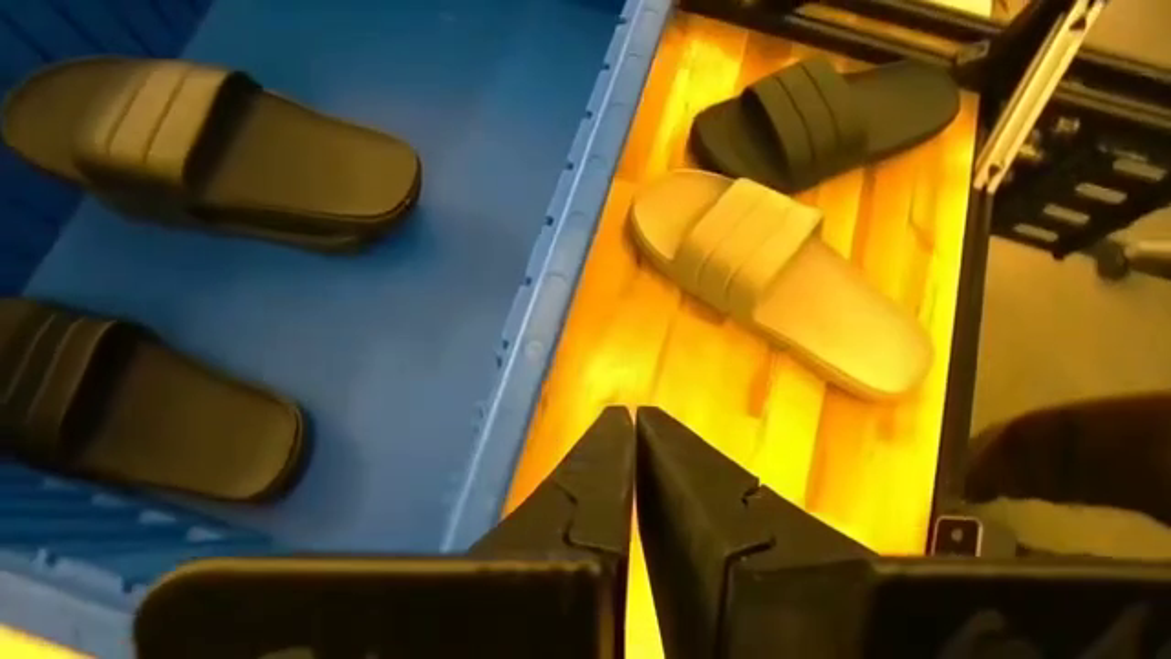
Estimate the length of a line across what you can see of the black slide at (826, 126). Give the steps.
Actual size ≈ 9.7 cm
Endpoints: (801, 61), (844, 170)
Size in the image = sqrt((844 - 801)^2 + (170 - 61)^2) = 117 px
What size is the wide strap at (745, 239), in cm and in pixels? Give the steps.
Actual size ≈ 9.7 cm
Endpoints: (699, 296), (782, 195)
Size in the image = sqrt((782 - 699)^2 + (296 - 195)^2) = 131 px
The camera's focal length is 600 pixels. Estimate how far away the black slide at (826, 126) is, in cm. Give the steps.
Depth = focal length * actual size / size in the image = 600 * 9.7 / 117 = 49.7 cm
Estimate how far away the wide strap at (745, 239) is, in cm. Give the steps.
Depth = focal length * actual size / size in the image = 600 * 9.7 / 131 = 44.4 cm
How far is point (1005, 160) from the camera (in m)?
0.515
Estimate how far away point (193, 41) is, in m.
0.522
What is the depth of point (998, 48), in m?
0.517
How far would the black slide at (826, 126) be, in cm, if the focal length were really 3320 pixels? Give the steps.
Depth = focal length * actual size / size in the image = 3320 * 9.7 / 117 = 275.2 cm
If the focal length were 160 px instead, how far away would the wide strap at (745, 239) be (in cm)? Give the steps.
Depth = focal length * actual size / size in the image = 160 * 9.7 / 131 = 11.8 cm
